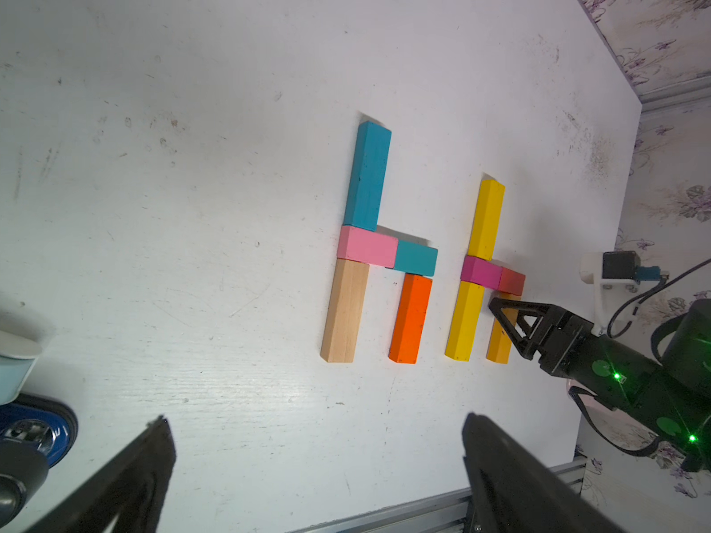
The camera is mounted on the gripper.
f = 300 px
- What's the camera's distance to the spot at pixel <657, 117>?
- Approx. 71.0 cm
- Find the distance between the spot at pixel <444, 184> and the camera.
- Approx. 35.3 cm
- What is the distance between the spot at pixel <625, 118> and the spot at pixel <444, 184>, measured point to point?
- Approx. 53.8 cm
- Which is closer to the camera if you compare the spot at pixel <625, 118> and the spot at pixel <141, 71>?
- The spot at pixel <141, 71>
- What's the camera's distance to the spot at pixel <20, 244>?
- Approx. 15.2 cm
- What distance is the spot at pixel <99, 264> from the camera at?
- Approx. 17.5 cm
